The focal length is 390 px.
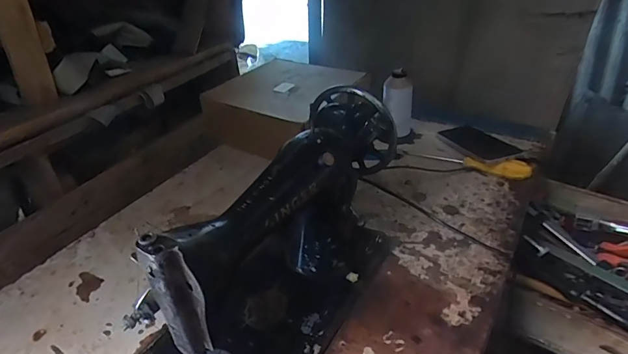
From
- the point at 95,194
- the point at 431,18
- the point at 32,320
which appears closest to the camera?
the point at 32,320

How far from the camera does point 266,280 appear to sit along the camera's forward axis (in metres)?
0.518

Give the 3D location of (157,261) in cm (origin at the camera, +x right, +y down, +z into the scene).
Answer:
(-12.4, 6.6, 31.0)

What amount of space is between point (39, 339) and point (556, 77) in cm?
110.5

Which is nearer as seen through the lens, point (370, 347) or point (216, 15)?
point (370, 347)

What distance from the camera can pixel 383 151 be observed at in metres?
0.543

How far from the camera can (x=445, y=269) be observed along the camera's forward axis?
0.528 meters

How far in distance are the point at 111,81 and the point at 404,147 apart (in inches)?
22.46

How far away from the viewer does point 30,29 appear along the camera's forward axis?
1.970 feet

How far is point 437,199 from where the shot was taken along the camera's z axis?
2.142ft

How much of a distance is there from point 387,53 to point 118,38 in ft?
2.171

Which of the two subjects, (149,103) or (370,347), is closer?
(370,347)

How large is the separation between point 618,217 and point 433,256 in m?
0.451

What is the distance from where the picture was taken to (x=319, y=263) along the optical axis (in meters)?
0.523

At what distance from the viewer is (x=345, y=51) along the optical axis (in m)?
1.110

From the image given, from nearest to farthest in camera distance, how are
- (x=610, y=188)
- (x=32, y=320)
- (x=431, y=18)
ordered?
(x=32, y=320), (x=431, y=18), (x=610, y=188)

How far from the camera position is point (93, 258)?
57.5 cm

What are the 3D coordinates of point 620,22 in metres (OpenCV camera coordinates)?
(1.114, -0.561, 1.432)

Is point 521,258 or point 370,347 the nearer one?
point 370,347

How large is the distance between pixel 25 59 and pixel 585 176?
5.529 ft

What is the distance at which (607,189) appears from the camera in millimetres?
1366

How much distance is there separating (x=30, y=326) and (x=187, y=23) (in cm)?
70.9

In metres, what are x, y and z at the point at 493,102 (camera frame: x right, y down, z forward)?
(0.459, -0.190, 1.006)
